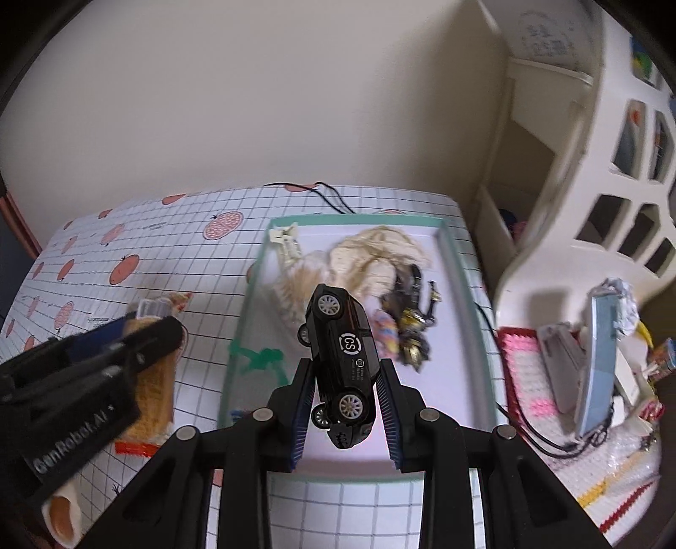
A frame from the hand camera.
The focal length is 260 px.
What's the z-distance of the pale fluffy scrunchie at (380, 254) from the camera? Answer in centimetres.
I'd say 26.5 cm.

what is distance between pixel (543, 313) and pixel (421, 131)
Answer in centimetres.
Best guess: 36.2 cm.

If I drew a straight line from the black toy car at (344, 359) to the green-rimmed tray at (448, 249), how long would it be? Answer in centimetres.
It's about 25.1 cm.

closer to camera: pixel (219, 416) or the green-rimmed tray at (448, 249)?
The nearer one is pixel (219, 416).

